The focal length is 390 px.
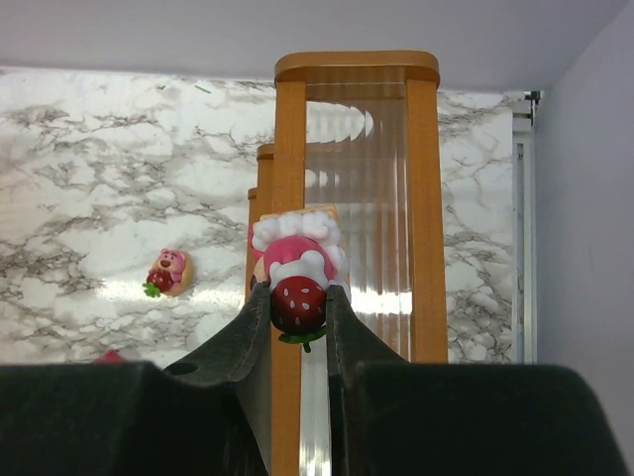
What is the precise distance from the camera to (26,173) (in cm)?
58.3

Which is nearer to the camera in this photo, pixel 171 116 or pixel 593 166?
pixel 593 166

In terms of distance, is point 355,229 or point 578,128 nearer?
point 355,229

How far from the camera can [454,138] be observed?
55.4 cm

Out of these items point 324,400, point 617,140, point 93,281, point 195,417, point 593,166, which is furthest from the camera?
point 93,281

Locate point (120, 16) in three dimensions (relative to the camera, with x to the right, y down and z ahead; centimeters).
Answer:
(-25.5, -28.6, 49.3)

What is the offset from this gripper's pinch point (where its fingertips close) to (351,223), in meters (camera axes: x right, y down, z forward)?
(0.026, -0.030, 0.098)

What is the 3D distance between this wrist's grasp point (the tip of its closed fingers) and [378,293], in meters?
0.102

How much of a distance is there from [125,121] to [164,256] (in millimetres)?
236

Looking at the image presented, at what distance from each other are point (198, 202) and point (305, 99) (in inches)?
13.63

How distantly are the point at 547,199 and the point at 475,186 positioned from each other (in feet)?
0.341

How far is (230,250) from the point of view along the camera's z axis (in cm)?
54.3

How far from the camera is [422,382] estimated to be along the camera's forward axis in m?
0.033

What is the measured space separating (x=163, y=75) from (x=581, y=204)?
0.614 metres

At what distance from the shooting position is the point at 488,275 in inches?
20.30

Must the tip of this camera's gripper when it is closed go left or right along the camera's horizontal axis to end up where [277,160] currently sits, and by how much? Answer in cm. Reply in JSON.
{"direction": "left", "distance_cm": 2.1}

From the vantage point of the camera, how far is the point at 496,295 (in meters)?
0.511

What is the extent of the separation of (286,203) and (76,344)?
457 millimetres

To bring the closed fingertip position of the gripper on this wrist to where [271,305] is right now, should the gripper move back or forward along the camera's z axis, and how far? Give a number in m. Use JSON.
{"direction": "back", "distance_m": 0.033}

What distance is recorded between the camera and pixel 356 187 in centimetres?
25.2

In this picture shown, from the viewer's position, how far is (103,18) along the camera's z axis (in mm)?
497

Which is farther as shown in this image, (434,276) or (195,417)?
(434,276)

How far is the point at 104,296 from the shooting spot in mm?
541

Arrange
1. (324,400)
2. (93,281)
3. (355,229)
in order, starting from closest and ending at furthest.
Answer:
(324,400) < (355,229) < (93,281)

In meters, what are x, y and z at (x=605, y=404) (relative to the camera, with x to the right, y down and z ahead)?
(0.296, 0.169, 0.398)

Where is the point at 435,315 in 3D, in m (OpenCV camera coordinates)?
(0.068, 0.044, 0.228)

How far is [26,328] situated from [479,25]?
717 mm
